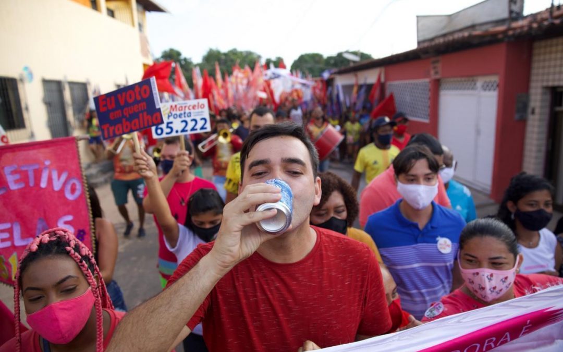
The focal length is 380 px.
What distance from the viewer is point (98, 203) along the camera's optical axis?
9.41 feet

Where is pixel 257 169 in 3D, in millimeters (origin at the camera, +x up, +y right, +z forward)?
(25, -86, 1369)

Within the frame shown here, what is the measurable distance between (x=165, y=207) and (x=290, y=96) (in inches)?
698

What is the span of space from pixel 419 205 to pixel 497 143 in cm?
583

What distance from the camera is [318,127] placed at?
8820mm

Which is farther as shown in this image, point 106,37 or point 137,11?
point 137,11

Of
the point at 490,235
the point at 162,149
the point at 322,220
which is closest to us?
the point at 490,235

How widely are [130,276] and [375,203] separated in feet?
11.5

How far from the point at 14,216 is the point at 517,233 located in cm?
327

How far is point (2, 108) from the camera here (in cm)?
835

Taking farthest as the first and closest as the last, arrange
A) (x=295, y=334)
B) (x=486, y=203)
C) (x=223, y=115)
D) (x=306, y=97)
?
1. (x=306, y=97)
2. (x=223, y=115)
3. (x=486, y=203)
4. (x=295, y=334)

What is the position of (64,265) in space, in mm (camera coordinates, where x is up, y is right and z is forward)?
(-387, -943, 1640)

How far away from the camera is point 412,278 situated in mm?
2340

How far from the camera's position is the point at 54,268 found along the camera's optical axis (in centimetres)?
161

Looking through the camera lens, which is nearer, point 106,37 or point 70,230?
point 70,230

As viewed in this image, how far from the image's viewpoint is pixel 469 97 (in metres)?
8.66

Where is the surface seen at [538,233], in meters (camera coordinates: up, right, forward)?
(-0.41, 1.82, 2.67)

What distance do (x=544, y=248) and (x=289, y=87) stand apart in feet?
56.1

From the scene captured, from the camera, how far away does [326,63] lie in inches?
1682

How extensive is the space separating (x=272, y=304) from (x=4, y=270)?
182 centimetres

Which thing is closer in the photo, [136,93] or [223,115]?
[136,93]

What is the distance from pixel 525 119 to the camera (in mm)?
7004

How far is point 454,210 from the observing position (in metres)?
2.61
